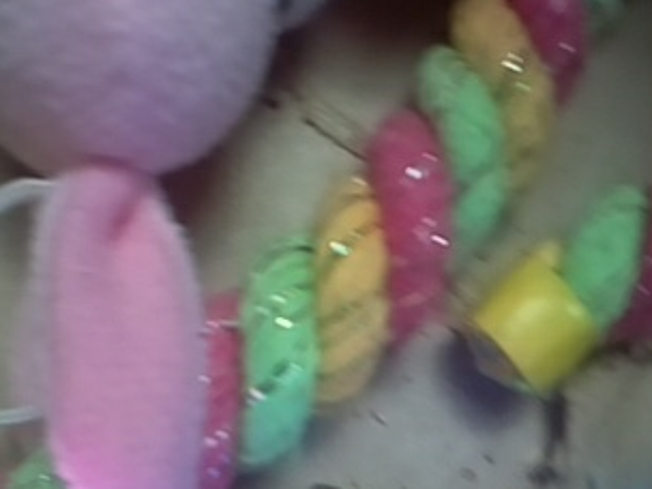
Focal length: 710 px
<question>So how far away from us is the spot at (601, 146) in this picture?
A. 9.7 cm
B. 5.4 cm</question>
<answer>A. 9.7 cm</answer>
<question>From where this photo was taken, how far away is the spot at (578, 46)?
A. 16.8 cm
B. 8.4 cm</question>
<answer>B. 8.4 cm</answer>
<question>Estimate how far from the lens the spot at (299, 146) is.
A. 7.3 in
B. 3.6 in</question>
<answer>B. 3.6 in</answer>
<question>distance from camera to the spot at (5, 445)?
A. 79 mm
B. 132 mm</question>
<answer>A. 79 mm</answer>
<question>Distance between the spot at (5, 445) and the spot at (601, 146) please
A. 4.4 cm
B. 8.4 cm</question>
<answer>B. 8.4 cm</answer>
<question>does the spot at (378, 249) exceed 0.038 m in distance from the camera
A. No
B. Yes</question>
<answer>B. Yes</answer>
